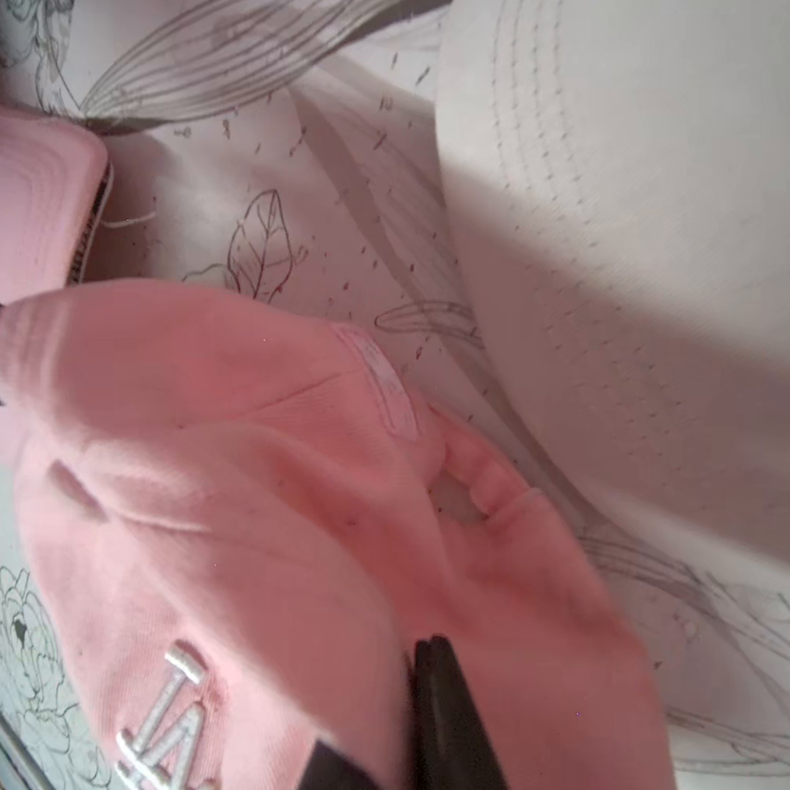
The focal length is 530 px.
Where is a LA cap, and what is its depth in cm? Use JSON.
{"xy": [271, 520], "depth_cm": 8.7}
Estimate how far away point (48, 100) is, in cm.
23.6
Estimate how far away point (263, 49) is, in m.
0.173
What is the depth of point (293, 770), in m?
0.113
